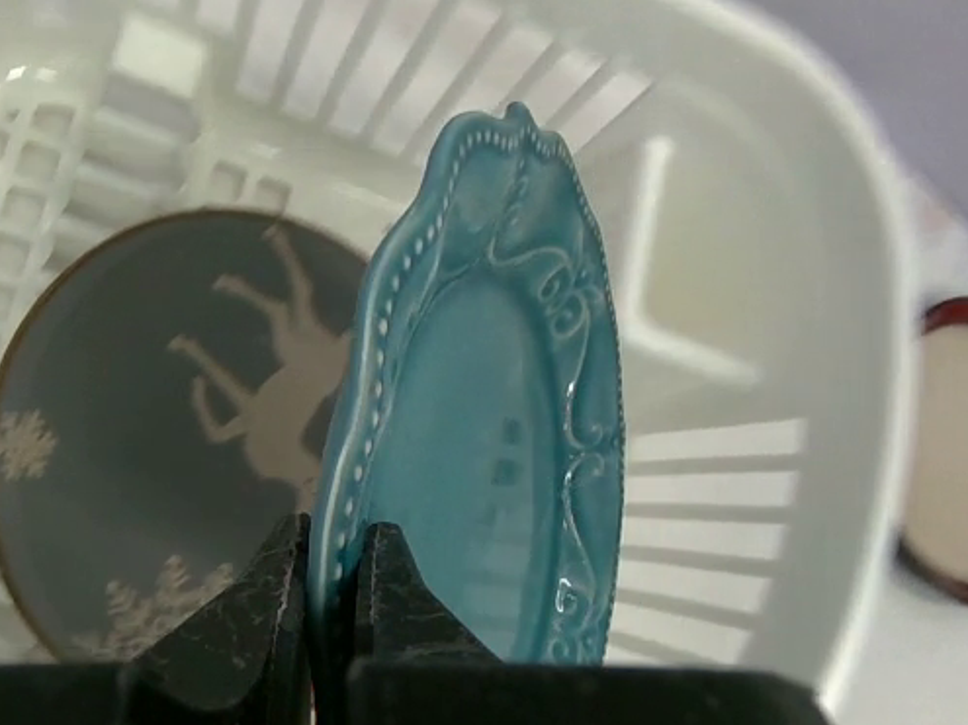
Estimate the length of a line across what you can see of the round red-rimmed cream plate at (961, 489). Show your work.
True size ≈ 19.3 cm
Edges: (957, 298), (957, 597)
Size in pixels = 597 - 298 = 299 px
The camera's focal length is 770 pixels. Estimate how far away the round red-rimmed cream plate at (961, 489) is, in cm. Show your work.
Depth = focal length · true size / size in pixels = 770 · 19.3 / 299 = 49.7 cm
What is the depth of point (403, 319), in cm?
13.0
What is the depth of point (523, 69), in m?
0.30
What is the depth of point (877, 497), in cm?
26.6
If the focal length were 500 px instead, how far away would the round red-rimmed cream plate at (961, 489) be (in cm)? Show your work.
Depth = focal length · true size / size in pixels = 500 · 19.3 / 299 = 32.3 cm
